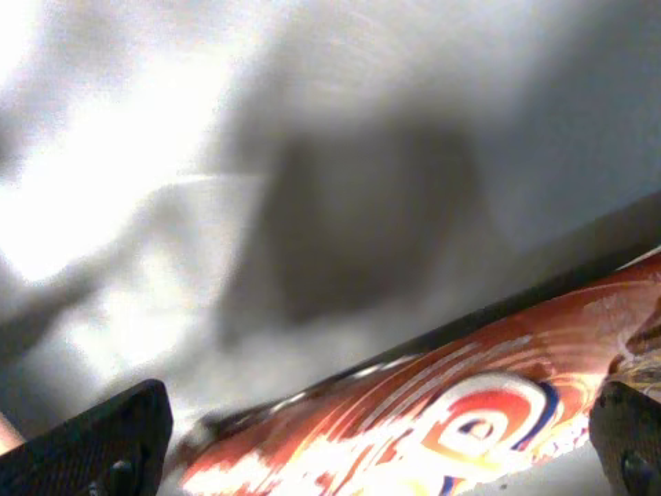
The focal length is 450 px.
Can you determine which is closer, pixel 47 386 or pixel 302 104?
pixel 302 104

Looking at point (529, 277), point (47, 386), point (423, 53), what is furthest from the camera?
point (47, 386)

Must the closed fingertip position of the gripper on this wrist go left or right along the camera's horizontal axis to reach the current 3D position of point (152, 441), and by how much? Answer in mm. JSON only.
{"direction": "left", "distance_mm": 45}

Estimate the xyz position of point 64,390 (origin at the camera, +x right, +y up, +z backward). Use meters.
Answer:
(-0.069, -0.037, -0.124)

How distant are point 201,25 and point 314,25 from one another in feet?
0.06

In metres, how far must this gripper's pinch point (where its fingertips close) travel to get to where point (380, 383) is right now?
0.02

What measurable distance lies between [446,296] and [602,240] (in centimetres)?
3.6

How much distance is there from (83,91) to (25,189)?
0.03 metres

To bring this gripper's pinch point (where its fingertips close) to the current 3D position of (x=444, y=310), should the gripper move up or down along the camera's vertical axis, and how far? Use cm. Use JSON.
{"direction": "up", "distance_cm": 1.9}

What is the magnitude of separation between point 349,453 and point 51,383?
78mm

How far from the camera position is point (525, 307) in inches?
3.98

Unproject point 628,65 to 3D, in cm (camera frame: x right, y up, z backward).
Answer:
(5.1, 3.1, -7.1)

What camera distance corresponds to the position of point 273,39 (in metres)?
0.08

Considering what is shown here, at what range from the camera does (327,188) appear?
9.1 cm

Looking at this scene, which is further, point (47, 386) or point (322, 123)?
point (47, 386)

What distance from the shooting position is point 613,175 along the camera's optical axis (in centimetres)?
8.1

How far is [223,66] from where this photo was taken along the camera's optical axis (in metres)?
0.08

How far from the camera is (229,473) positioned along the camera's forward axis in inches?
4.92

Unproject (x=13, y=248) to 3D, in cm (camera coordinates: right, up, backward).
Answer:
(-7.0, 0.0, -10.6)

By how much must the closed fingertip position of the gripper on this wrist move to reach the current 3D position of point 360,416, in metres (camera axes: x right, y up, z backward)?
(-0.001, -0.009, -0.017)

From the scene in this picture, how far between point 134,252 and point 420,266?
0.06 m

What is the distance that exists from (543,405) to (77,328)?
11.6cm

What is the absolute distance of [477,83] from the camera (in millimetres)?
76

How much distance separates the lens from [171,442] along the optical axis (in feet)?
0.45

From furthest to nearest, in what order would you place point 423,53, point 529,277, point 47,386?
point 47,386
point 529,277
point 423,53

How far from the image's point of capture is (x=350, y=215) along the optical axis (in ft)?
0.31
